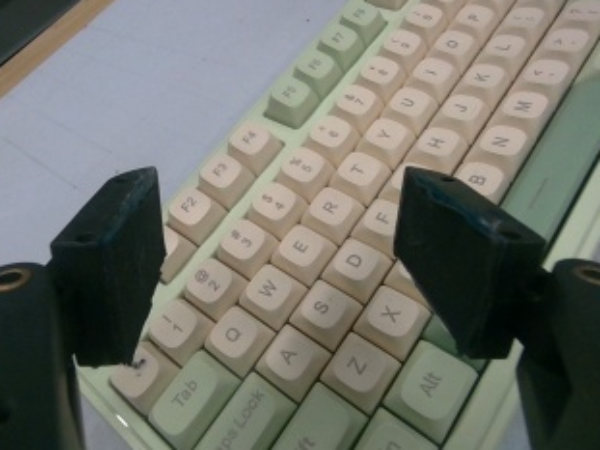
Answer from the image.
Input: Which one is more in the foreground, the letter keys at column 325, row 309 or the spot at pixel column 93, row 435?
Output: the letter keys at column 325, row 309
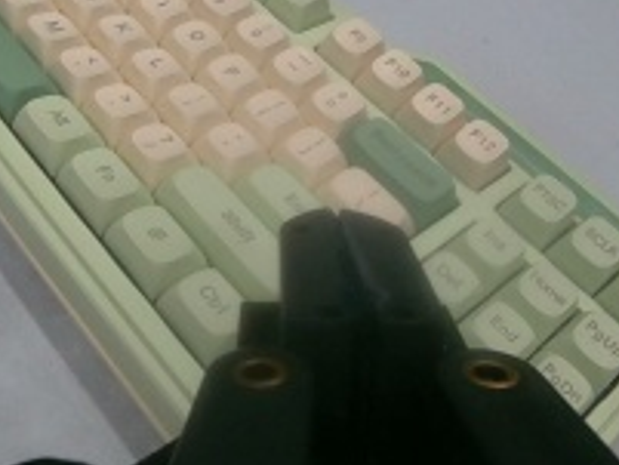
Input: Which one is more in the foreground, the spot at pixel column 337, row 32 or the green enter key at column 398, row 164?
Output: the green enter key at column 398, row 164
